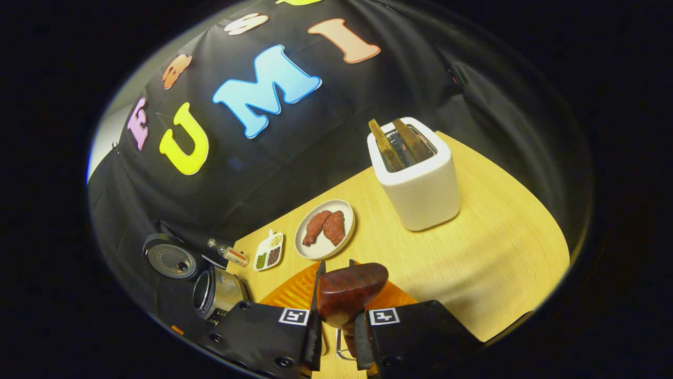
Need the farther of the spot at pixel <279, 169> and the spot at pixel <384, 228> from the camera.
=> spot at pixel <279, 169>
Which one is deeper in the image, the spot at pixel <251, 122> or the spot at pixel <321, 257>?
=> spot at pixel <251, 122>
Who's farther from the camera here, the spot at pixel <379, 168> or the spot at pixel <292, 272>?
=> spot at pixel <292, 272>
